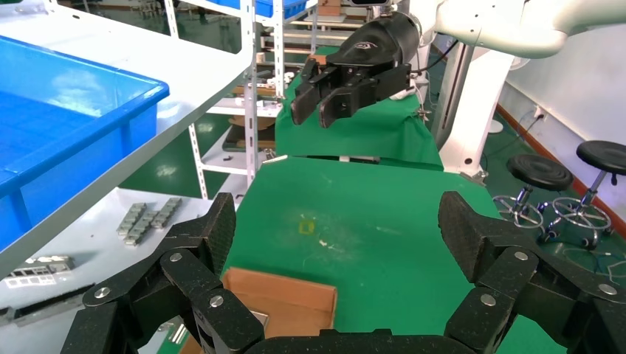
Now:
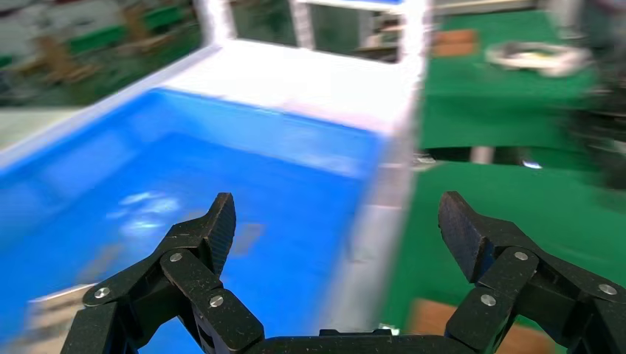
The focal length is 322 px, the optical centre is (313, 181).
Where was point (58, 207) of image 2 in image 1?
out of view
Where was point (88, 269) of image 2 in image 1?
out of view
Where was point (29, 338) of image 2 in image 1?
out of view
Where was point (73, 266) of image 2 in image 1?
out of view
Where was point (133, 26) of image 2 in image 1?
out of view
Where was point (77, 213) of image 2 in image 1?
out of view
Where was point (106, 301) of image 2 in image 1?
on the gripper
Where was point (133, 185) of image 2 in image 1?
out of view
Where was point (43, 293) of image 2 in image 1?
out of view
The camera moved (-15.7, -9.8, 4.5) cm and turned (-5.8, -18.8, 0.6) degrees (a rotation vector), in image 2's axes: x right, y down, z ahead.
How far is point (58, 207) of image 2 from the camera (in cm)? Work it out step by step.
In image 1: out of view, so can't triangulate
Depth by eye: about 35.3 cm
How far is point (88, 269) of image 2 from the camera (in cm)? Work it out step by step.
In image 1: out of view, so can't triangulate
Depth by eye: about 30.5 cm
